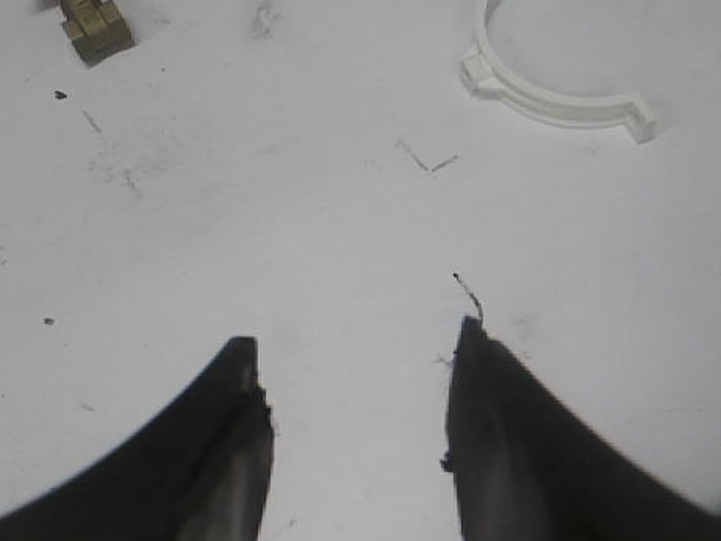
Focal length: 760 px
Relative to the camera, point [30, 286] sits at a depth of 39.7cm.
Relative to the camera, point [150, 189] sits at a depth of 41.8cm.
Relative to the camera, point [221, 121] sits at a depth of 43.5cm.
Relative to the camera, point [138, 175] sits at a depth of 42.3cm.
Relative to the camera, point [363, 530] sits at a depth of 33.4cm.
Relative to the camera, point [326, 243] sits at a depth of 39.5cm.
